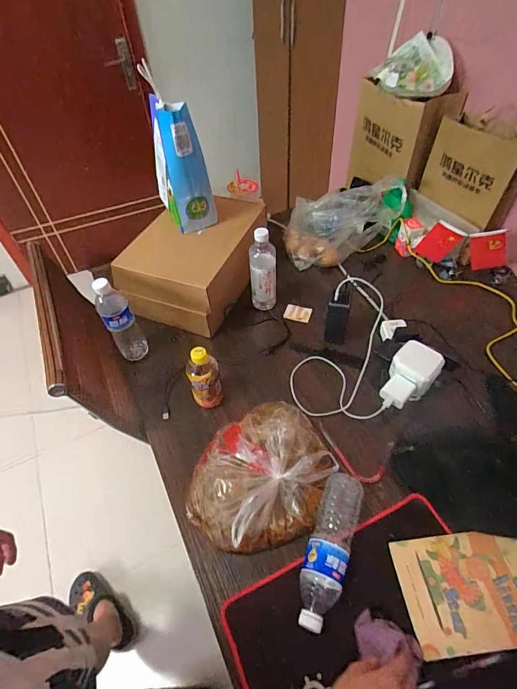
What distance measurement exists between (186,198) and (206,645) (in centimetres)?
131.3

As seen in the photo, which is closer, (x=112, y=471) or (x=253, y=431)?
(x=253, y=431)

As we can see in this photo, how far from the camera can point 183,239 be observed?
934 millimetres

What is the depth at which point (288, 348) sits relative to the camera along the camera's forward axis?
894 millimetres

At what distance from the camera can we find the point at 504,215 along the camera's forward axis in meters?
0.979

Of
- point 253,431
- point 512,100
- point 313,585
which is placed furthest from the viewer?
point 512,100

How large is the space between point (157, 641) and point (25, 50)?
173.0 centimetres

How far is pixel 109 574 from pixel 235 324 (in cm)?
100.6

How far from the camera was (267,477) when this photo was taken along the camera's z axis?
0.636 meters

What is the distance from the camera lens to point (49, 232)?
213.0 centimetres

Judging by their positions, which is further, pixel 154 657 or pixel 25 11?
pixel 154 657

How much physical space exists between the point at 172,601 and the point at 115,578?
213 millimetres

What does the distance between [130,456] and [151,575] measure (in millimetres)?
503

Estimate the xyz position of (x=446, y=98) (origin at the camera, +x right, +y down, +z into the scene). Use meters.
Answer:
(0.487, -0.638, 0.959)

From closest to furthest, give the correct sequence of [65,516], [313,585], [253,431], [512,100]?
1. [313,585]
2. [253,431]
3. [512,100]
4. [65,516]

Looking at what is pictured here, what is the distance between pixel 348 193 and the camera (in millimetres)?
1086

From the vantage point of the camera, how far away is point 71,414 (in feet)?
5.531

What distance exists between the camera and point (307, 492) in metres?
0.664

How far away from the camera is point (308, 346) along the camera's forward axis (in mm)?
890

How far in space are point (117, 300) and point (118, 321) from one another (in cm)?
5.4

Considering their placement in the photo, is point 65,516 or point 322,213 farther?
point 65,516

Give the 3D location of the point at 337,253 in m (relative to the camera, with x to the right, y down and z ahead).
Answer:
(0.227, -0.264, 1.068)

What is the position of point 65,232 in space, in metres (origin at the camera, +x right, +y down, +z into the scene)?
(-1.144, -0.663, 2.197)
